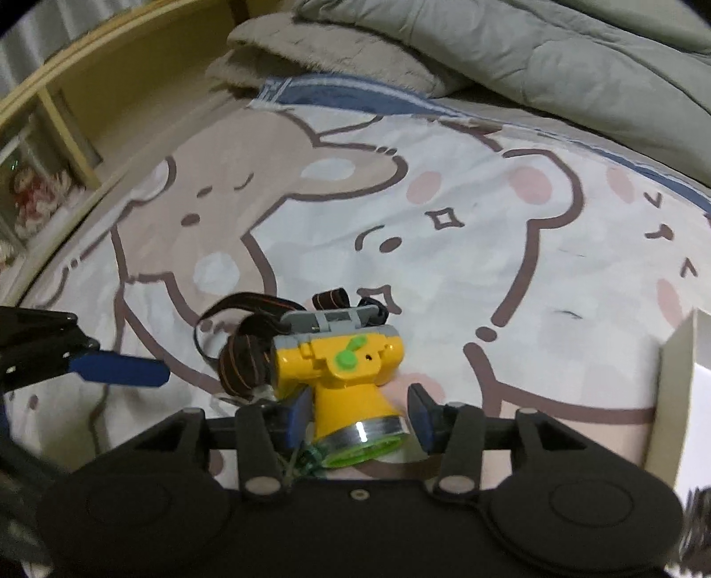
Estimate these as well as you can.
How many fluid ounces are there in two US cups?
Two US cups hold 16 US fluid ounces.
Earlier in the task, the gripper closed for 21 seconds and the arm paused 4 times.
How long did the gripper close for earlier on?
The gripper closed for 21 seconds.
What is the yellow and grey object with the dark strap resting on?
The cartoon-print bed sheet
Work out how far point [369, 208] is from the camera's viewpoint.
Maybe 29.9 cm.
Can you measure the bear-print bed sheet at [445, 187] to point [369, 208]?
It's about 7.5 cm.
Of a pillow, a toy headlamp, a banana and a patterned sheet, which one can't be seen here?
Banana
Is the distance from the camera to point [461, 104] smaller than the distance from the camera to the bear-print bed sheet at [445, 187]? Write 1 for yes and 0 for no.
0
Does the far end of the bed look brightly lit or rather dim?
Rather dim
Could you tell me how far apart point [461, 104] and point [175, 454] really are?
Approximately 57.9 cm.
